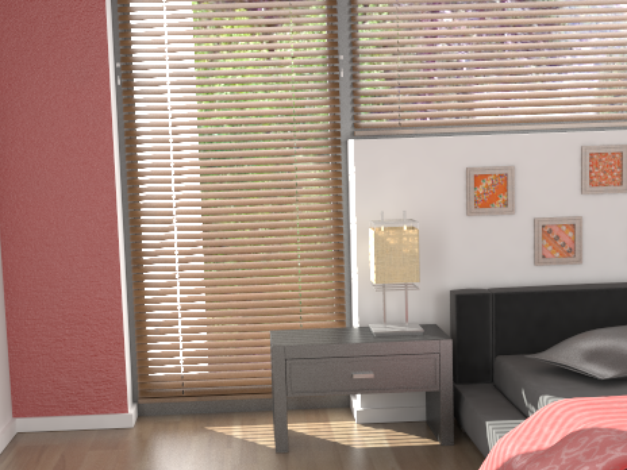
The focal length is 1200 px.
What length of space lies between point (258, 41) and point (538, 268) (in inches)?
60.6

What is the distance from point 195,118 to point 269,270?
2.44ft

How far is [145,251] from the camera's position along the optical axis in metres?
5.28

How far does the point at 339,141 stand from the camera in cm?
529

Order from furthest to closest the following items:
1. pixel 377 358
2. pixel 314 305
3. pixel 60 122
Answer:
pixel 314 305 → pixel 60 122 → pixel 377 358

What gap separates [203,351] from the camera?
532 centimetres

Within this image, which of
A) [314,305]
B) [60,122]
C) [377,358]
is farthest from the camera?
[314,305]

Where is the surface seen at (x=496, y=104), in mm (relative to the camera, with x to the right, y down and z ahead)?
(798, -566, 5306)

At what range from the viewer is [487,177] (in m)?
5.04

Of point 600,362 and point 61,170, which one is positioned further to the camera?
point 61,170

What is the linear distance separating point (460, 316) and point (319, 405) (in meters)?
0.87

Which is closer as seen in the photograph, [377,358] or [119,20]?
[377,358]

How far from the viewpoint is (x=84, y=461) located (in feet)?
15.1

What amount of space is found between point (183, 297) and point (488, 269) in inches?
52.8

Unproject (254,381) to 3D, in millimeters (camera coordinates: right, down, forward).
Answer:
(-264, 658, 5340)

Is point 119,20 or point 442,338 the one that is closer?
point 442,338

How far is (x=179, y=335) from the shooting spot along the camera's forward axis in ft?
17.4

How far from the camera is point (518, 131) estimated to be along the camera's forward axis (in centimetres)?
535

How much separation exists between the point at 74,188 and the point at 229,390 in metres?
1.13

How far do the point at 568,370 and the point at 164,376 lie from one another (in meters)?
1.82

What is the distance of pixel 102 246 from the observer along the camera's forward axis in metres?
5.08

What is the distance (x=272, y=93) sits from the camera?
17.3 feet

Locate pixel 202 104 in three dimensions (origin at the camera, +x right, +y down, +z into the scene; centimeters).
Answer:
(-49, -56, 524)
